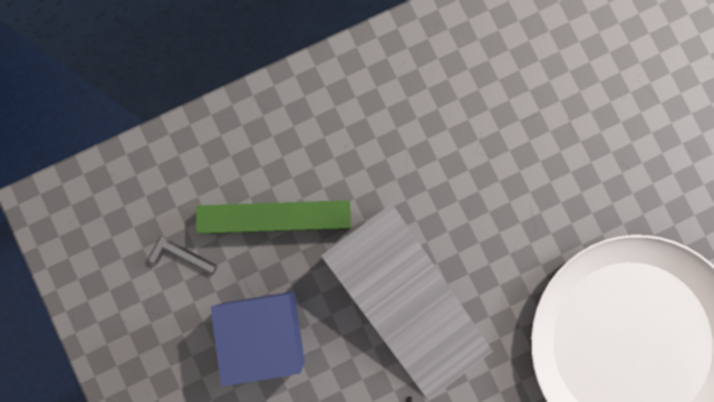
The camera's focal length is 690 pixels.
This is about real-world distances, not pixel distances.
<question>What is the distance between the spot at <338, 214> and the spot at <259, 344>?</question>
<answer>4.0 inches</answer>
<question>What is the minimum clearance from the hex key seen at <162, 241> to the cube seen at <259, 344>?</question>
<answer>0.8 inches</answer>
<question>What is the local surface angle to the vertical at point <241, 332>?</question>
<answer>90°</answer>
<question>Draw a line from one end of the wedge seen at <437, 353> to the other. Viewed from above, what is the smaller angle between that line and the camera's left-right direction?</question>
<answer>54°</answer>
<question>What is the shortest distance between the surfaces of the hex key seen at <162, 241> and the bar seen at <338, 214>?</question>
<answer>0.5 inches</answer>
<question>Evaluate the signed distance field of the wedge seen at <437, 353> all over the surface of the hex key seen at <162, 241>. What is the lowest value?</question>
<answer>2.9 inches</answer>
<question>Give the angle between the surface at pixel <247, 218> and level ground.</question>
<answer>0°</answer>
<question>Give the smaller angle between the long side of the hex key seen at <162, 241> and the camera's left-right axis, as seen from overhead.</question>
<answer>27°</answer>
